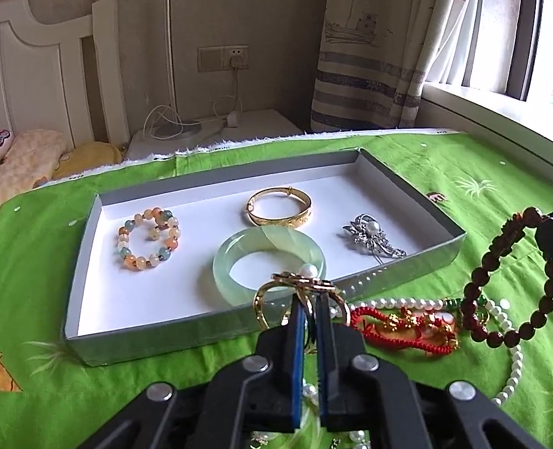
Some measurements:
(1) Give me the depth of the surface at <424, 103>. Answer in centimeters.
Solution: 62.4 centimeters or so.
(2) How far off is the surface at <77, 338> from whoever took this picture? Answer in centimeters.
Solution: Somewhere near 14.1 centimeters.
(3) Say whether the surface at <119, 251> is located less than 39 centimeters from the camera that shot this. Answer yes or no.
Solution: Yes.
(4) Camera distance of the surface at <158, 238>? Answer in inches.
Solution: Looks like 10.1 inches.
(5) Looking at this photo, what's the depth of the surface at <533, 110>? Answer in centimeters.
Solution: 56.4 centimeters, roughly.
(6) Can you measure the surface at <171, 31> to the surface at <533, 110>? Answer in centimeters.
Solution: Somewhere around 108.6 centimeters.
